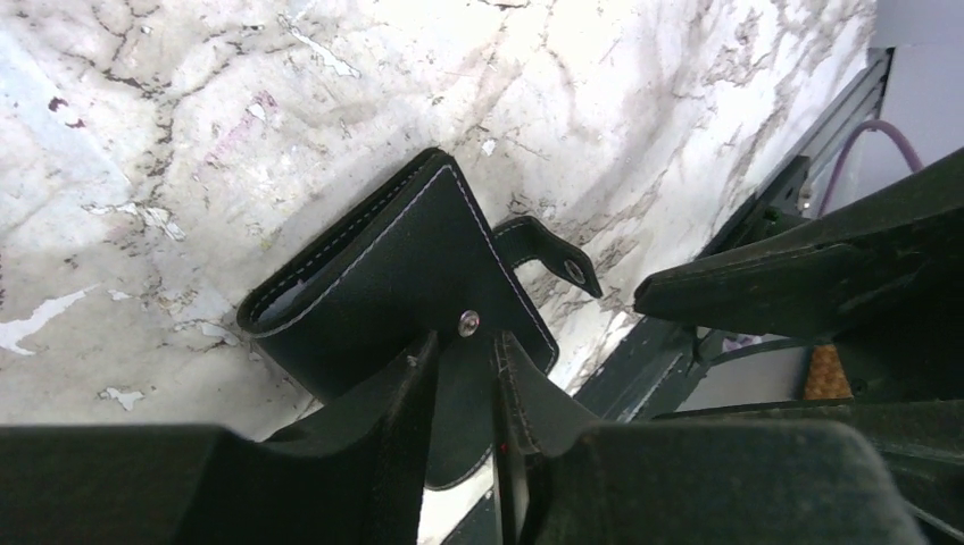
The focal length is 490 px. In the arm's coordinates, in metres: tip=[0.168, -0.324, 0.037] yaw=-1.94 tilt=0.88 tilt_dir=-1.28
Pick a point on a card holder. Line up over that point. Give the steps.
Card holder: at (402, 275)
Going straight down, the gripper lands at: (445, 330)
Offset right in the image ≈ -0.014 m
Offset up in the image ≈ 0.022 m
Image right, in the arm's axes = (cos(yaw), sin(yaw)) = (cos(-1.94), sin(-1.94)) = (-0.361, -0.933)
Image up, in the arm's axes = (-sin(yaw), cos(yaw)) = (0.933, -0.361)
Move = offset right · image right + offset up · image up = -0.014 · (-0.361, -0.933) + 0.022 · (0.933, -0.361) = (0.026, 0.005) m
New position = tip + move = (0.168, -0.324) + (0.026, 0.005) = (0.194, -0.319) m
Length of the move = √(0.026² + 0.005²) = 0.026 m
Lined up already (within 0.02 m)? 0.026 ≥ 0.02, so no
